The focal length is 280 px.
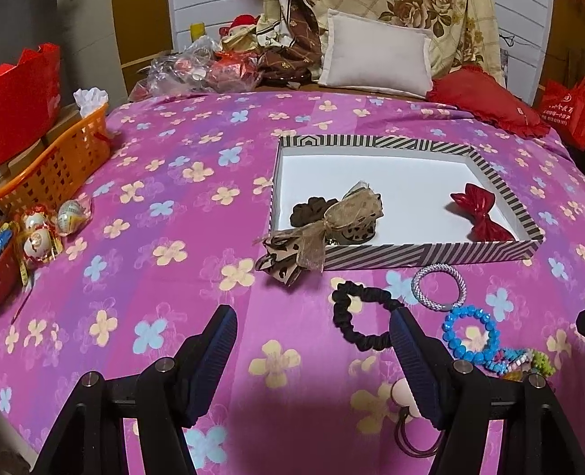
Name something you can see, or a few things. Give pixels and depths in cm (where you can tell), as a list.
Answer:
- orange basket (56, 163)
- striped box (428, 254): 24.6 cm
- pink-ball hair tie (406, 418)
- silver bracelet (439, 287)
- leopard-print bow (316, 235): 23.1 cm
- red cushion (486, 96): 61.3 cm

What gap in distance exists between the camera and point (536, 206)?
33.6cm

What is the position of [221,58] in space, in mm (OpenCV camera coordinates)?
(-271, -652, 831)

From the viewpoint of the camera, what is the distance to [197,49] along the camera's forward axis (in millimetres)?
816

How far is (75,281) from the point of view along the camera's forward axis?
0.878 ft

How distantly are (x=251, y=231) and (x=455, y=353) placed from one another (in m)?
0.24

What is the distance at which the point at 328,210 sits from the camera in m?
0.25

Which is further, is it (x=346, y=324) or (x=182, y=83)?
(x=182, y=83)

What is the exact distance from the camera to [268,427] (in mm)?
169

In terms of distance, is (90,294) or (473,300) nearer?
(473,300)

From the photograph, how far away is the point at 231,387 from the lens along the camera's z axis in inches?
7.56

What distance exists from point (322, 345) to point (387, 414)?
0.08m

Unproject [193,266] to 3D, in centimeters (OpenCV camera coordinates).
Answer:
(-10.5, 3.0, 28.0)

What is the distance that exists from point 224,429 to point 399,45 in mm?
1149

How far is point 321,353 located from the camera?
0.21 m

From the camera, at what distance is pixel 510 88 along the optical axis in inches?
34.00

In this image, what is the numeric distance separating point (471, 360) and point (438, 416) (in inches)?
6.69

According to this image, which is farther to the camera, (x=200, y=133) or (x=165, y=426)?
(x=200, y=133)
